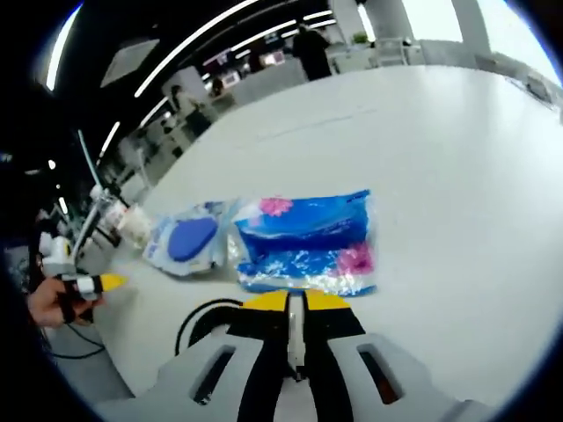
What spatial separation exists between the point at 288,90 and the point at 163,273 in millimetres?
913

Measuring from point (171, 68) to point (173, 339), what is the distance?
486.2cm

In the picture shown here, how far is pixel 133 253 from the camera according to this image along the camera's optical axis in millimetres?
322

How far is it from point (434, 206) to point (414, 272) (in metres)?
0.07

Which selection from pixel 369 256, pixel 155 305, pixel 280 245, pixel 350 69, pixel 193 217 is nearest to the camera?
pixel 369 256

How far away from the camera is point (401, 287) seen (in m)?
0.11

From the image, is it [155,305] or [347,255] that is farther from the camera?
[155,305]

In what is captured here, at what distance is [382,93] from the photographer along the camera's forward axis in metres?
0.38

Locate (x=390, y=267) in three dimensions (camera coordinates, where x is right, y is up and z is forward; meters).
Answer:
(0.081, -0.049, 0.128)

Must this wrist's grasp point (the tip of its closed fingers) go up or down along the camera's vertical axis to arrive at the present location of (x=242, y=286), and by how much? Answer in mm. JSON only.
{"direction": "down", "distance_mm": 23}

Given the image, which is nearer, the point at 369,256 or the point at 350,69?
the point at 369,256

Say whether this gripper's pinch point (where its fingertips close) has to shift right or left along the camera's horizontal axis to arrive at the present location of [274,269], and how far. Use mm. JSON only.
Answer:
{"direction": "left", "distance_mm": 24}

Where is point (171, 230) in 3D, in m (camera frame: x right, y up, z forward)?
(-0.208, -0.043, 0.282)

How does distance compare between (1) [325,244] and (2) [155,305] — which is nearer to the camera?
(1) [325,244]

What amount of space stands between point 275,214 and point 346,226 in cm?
9.5

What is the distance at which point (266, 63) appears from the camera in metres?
2.42

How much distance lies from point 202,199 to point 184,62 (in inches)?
177.03

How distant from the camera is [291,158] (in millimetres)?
299

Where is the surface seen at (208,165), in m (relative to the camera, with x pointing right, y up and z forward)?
(-0.215, 0.108, 0.453)

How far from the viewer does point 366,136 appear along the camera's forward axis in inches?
10.36

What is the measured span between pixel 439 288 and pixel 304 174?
0.698 ft

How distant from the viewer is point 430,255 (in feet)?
0.39

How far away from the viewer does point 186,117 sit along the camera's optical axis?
2691mm

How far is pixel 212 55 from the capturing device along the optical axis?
240.3 centimetres

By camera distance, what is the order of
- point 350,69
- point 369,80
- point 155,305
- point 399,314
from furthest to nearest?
point 350,69, point 369,80, point 155,305, point 399,314

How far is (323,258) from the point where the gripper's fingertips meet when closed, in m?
0.03

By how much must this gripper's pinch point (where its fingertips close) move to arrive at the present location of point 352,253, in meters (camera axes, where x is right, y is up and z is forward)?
(0.041, 0.016, 0.019)
